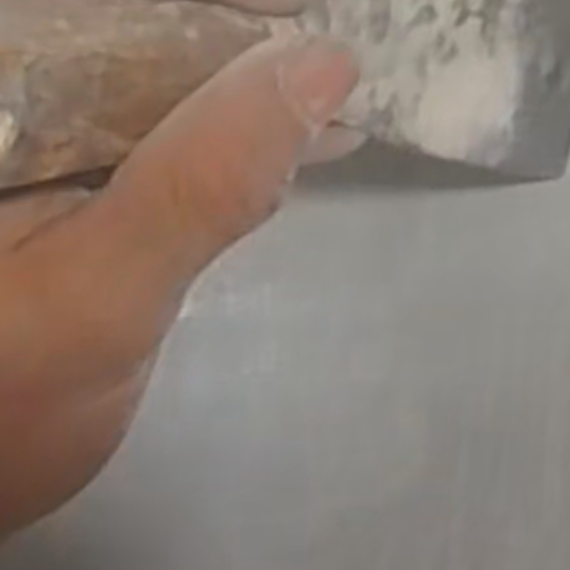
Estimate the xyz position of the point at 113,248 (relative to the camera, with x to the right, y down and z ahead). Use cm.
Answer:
(-2.5, -0.5, 19.5)

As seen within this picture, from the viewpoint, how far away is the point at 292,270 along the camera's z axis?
0.310 meters

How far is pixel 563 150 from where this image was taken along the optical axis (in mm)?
294

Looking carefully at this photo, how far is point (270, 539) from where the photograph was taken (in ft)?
1.119

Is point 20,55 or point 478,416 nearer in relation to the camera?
point 20,55

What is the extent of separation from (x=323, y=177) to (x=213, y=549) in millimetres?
105

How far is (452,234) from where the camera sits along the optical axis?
0.999ft

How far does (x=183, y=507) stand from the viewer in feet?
1.103

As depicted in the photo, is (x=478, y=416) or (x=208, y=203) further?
(x=478, y=416)

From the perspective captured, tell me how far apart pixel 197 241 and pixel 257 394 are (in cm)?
13.2

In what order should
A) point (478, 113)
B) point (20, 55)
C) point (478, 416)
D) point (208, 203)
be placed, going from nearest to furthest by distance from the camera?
1. point (20, 55)
2. point (208, 203)
3. point (478, 113)
4. point (478, 416)

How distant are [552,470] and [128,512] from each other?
0.343 feet

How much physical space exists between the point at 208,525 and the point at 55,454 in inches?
5.15

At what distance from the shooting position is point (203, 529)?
0.340 meters

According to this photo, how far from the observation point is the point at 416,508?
0.336 m

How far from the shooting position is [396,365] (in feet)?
1.045

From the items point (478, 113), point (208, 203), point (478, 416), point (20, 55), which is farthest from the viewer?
point (478, 416)

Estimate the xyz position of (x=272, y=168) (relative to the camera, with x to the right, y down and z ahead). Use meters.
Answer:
(-0.002, -0.017, 0.193)

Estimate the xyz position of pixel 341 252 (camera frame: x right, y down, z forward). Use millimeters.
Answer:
(13, -8, 306)

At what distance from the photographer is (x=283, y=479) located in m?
0.333

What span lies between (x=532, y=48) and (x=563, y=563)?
0.460 feet

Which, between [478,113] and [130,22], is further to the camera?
[478,113]
